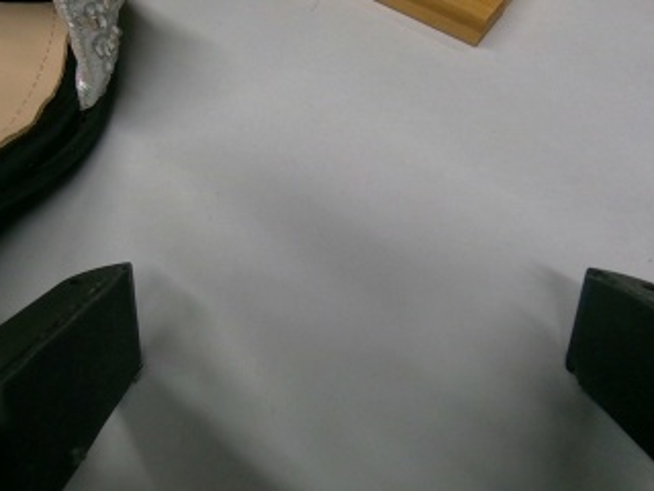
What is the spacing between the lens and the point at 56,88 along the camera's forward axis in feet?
0.362

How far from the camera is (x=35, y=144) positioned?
0.106 metres

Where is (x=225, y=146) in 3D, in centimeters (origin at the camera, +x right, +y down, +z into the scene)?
(-2.9, -2.8, 12.5)

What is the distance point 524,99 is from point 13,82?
14.2 cm

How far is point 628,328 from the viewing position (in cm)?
7.5

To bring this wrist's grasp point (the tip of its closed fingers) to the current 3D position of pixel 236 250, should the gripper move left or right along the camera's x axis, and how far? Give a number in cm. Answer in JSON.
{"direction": "left", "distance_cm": 2.7}

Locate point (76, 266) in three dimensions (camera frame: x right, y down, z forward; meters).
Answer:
(-0.063, 0.005, 0.109)

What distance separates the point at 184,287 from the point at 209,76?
69 millimetres

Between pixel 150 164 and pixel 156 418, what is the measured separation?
67 mm

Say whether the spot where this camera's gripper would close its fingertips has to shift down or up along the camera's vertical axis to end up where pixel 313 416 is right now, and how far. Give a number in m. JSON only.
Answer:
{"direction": "down", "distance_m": 0.029}

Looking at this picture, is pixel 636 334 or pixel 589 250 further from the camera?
pixel 589 250

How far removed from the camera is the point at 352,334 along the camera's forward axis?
104 mm

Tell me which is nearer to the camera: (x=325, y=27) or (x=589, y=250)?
(x=589, y=250)

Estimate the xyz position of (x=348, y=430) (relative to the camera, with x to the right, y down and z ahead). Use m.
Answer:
(0.005, 0.040, 0.096)

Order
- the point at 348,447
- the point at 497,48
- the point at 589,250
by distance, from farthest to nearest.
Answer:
the point at 497,48 → the point at 589,250 → the point at 348,447

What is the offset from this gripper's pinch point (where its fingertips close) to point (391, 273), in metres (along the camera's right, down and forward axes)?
(0.012, -0.002, -0.002)

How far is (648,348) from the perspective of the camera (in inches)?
2.80

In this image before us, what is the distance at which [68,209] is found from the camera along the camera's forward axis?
115 millimetres

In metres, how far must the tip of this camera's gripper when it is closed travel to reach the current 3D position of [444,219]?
0.031

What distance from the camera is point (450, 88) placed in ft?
0.446

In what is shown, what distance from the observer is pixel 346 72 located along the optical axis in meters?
0.137

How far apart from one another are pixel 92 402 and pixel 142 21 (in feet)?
0.420

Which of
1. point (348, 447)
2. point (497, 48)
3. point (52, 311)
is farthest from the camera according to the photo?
point (497, 48)

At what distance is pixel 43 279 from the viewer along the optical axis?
0.351 ft

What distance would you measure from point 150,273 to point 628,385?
0.332ft

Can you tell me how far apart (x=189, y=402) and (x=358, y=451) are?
0.038 metres
